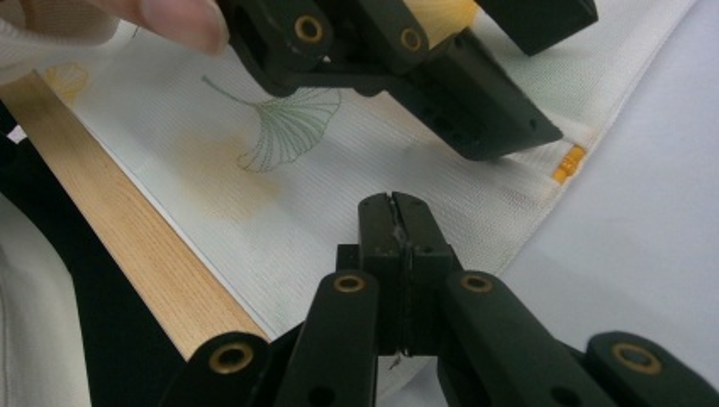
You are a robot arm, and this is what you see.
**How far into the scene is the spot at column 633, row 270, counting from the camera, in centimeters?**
9.6

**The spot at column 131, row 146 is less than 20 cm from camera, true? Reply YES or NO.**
YES

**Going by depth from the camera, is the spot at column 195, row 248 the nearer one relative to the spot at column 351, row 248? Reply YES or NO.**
NO

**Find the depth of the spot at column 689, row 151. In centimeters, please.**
10.3

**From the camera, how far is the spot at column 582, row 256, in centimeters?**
10.0

